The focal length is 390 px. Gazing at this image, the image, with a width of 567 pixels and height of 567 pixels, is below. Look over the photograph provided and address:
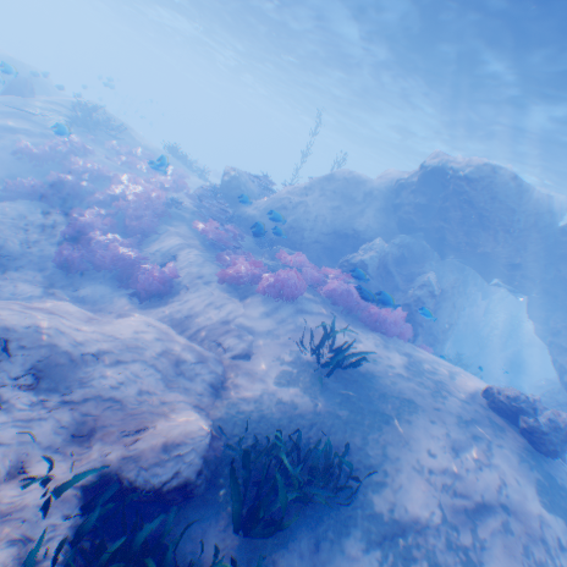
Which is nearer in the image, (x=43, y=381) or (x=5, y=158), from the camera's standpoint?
(x=43, y=381)

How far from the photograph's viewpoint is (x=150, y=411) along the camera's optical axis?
20.5 ft

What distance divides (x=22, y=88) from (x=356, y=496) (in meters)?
23.8

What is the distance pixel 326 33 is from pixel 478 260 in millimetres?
15093

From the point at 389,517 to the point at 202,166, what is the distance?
37939 mm

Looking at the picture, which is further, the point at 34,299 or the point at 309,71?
the point at 309,71

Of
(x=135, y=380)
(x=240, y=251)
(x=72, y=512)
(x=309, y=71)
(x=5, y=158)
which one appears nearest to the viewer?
(x=72, y=512)

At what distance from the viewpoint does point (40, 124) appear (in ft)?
60.5

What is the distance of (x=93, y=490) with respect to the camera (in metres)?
5.02

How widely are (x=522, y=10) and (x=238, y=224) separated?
39.4ft

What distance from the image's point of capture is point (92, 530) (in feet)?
15.3

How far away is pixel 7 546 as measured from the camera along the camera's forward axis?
3931 mm

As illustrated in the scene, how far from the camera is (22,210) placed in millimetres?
13605

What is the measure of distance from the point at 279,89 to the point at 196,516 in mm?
44585

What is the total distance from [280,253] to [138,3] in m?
38.5

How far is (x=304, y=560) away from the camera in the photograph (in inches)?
209

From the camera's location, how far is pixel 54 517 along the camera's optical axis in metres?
4.34

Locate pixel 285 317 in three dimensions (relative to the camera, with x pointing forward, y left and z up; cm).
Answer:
(1021, -6, -84)

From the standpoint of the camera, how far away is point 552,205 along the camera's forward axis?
47.4 feet

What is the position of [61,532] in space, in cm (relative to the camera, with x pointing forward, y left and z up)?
(428, 227, -254)

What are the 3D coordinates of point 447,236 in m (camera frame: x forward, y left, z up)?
(15.07, -6.48, 1.89)

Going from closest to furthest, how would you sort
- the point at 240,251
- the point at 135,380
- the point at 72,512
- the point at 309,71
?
the point at 72,512 → the point at 135,380 → the point at 240,251 → the point at 309,71

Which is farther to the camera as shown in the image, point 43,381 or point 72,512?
point 43,381
